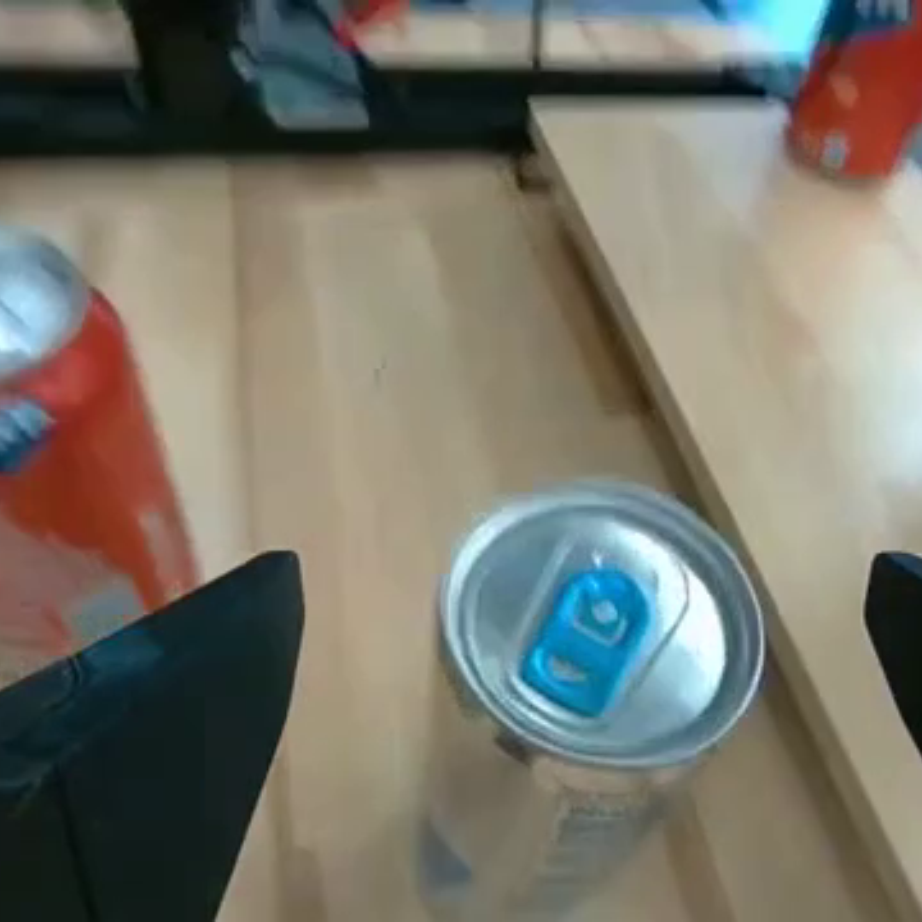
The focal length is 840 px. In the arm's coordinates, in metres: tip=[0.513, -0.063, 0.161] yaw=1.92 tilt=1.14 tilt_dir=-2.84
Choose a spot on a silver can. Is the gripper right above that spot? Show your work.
Silver can: at (603, 636)
Spot straight below the gripper: (579, 686)
Gap right in the image: about 0.004 m
Gap up in the image: about 0.008 m
Image right, in the arm's axes = (cos(yaw), sin(yaw)) = (cos(1.92), sin(1.92)) = (-0.342, 0.940)
Image up, in the arm's axes = (-sin(yaw), cos(yaw)) = (-0.940, -0.342)
Move = gap right * image right + gap up * image up = 0.004 * (-0.342, 0.940) + 0.008 * (-0.940, -0.342) = (-0.009, 0.001) m
Target = tip + move = (0.513, -0.063) + (-0.009, 0.001) = (0.504, -0.062) m
Distance to move = sqrt((-0.009)^2 + 0.001^2) = 0.009 m
Lined up (within 0.02 m)? 0.009 < 0.02, so yes
